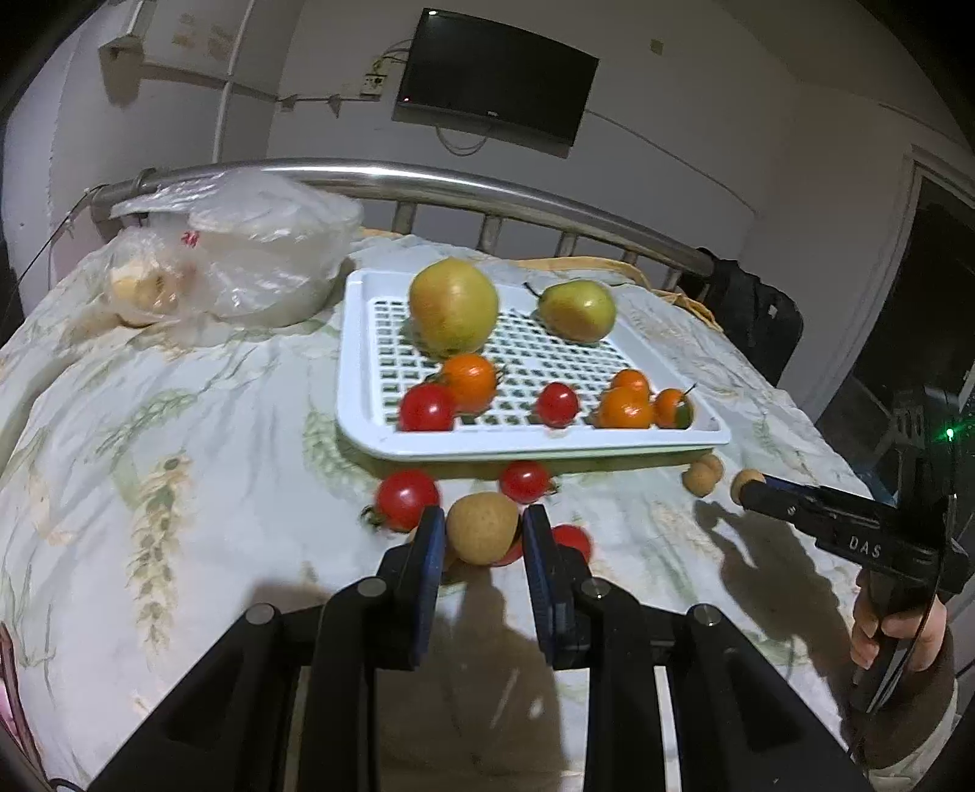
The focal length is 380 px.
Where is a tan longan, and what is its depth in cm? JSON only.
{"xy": [481, 527], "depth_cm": 11.7}
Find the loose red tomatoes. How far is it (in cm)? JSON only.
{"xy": [406, 498], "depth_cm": 17.0}
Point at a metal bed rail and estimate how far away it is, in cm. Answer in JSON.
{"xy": [426, 183], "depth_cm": 45.7}
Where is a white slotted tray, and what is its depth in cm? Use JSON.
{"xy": [365, 427], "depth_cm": 17.7}
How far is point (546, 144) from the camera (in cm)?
127.7
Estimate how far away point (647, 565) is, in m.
0.19
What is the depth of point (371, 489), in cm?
18.7
